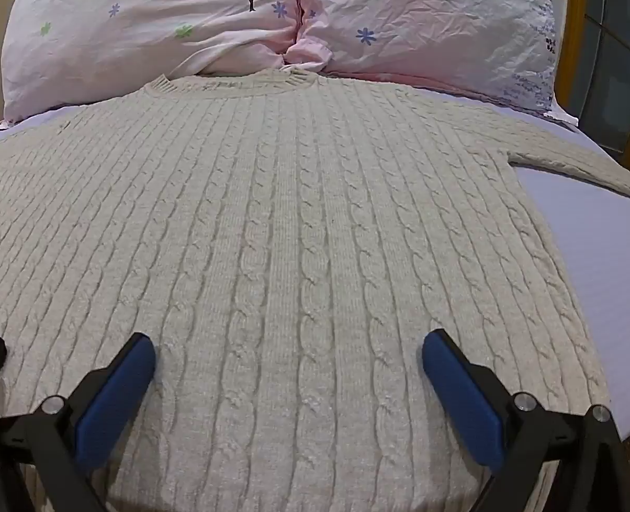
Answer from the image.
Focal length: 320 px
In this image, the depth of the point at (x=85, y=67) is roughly 30.1 cm.
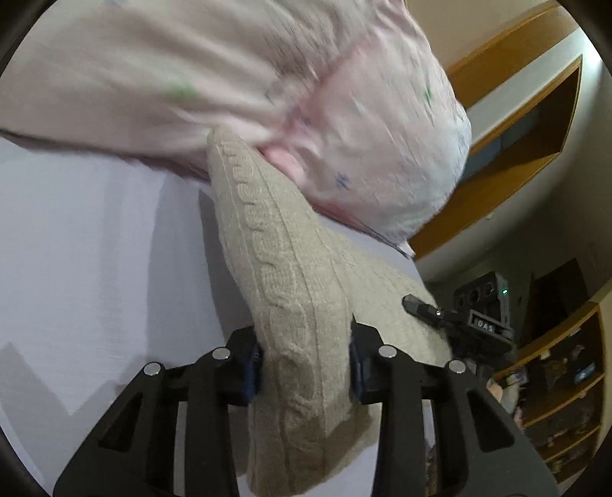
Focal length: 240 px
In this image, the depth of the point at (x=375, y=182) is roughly 33.5 cm.
